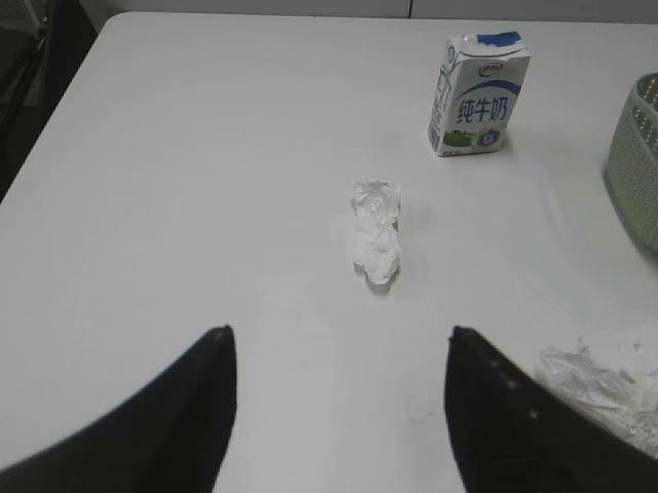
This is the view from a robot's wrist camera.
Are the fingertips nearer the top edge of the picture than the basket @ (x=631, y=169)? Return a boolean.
False
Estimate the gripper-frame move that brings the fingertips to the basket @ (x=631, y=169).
0.243 m to the right / 0.031 m down / 0.308 m forward
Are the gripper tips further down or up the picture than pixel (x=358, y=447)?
Up
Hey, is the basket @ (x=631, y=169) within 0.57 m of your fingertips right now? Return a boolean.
True
